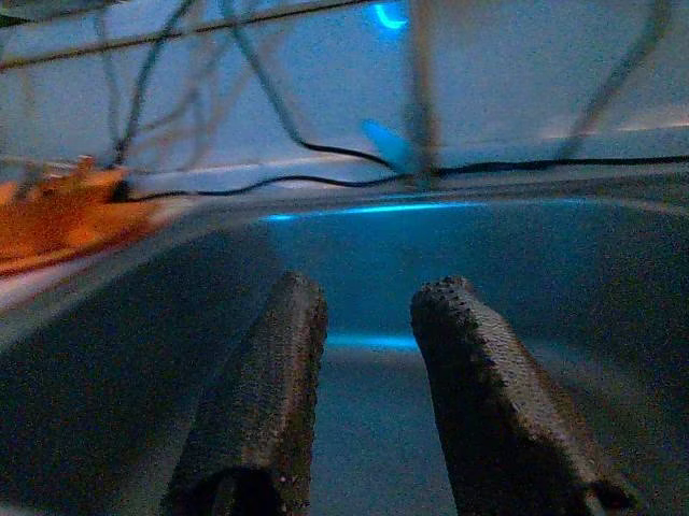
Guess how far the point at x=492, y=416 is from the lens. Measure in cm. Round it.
Somewhere near 7 cm.
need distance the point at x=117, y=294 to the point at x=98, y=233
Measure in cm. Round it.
approx 10 cm
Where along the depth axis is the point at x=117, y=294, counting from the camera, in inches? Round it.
The point at x=117, y=294 sits about 14 in away.
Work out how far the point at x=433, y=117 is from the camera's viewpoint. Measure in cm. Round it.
It's about 48 cm away.
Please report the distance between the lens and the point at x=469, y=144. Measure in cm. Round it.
Around 48 cm.
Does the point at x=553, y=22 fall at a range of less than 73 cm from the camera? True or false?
True
